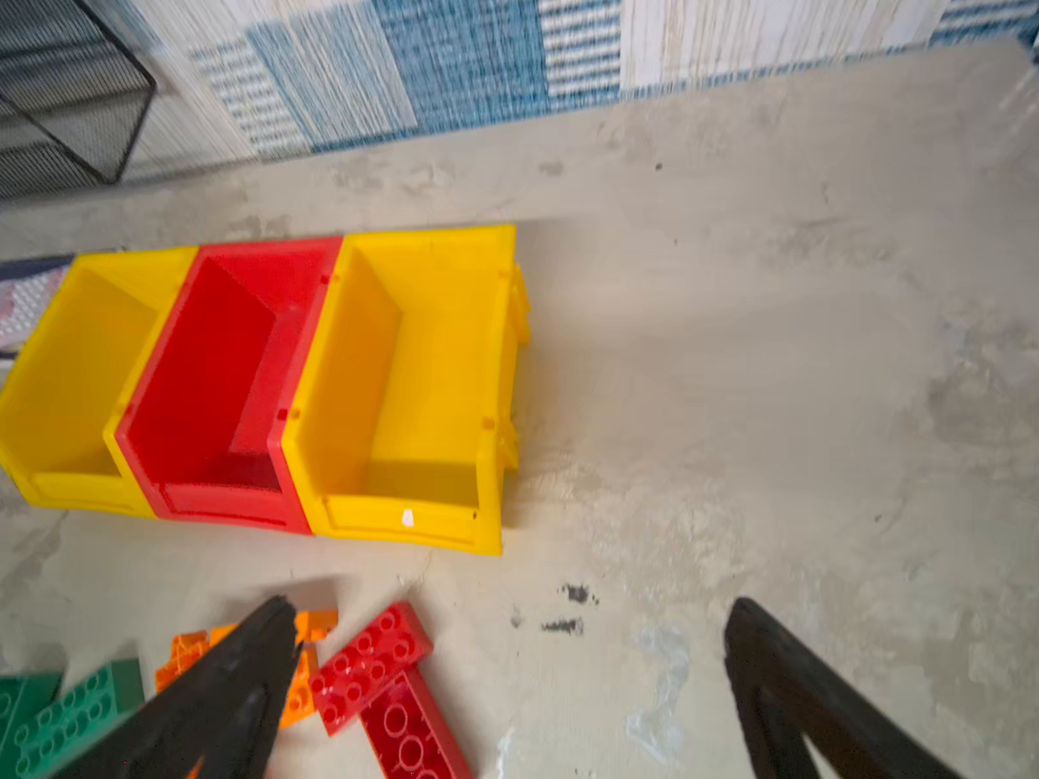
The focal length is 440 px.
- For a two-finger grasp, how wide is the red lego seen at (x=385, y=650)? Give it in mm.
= 31
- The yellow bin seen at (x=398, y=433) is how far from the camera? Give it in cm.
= 31.3
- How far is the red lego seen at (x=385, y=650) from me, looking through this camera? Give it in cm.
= 25.0
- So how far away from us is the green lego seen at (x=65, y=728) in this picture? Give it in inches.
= 10.5
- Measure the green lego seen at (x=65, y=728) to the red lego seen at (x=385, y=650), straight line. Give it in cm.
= 20.7
